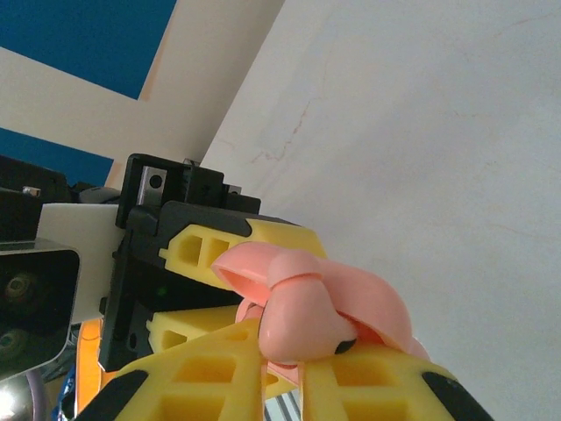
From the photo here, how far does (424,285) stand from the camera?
26.7 centimetres

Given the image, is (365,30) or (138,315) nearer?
(138,315)

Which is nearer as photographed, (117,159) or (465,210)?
(465,210)

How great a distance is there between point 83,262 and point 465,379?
0.25 m

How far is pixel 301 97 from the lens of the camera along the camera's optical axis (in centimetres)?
44.2

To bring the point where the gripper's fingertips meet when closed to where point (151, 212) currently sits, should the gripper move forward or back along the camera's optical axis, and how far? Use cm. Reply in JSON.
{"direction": "forward", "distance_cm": 4.3}

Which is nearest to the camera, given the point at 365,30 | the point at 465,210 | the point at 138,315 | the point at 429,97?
the point at 138,315

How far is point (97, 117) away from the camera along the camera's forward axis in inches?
22.89

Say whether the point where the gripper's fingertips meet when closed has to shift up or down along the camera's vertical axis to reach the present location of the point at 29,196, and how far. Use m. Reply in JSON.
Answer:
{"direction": "up", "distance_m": 0.038}

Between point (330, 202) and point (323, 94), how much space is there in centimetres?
13.7

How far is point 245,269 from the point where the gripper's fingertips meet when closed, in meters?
0.02

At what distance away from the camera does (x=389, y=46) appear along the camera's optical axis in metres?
0.34

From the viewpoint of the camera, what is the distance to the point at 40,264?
0.11 m

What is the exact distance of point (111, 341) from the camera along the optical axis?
0.14 m

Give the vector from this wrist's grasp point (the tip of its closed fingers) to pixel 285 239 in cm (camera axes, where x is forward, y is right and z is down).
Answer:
(2.1, 0.1, -2.4)

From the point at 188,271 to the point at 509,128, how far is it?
0.24m

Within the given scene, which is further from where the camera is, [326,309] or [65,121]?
[65,121]

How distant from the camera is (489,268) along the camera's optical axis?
9.24 inches

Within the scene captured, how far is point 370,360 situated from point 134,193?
123 millimetres

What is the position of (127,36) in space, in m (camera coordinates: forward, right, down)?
(0.530, -0.235, -0.270)

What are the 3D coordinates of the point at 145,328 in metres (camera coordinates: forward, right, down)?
(0.133, -0.052, 0.046)

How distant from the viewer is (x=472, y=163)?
0.846ft

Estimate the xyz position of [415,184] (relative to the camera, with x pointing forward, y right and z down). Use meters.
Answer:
(0.291, 0.116, -0.022)

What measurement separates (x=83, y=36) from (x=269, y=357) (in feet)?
1.97

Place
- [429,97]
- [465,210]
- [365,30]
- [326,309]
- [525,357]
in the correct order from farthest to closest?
[365,30], [429,97], [465,210], [525,357], [326,309]

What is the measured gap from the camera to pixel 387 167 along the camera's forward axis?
12.47 inches

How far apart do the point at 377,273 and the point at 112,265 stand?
221mm
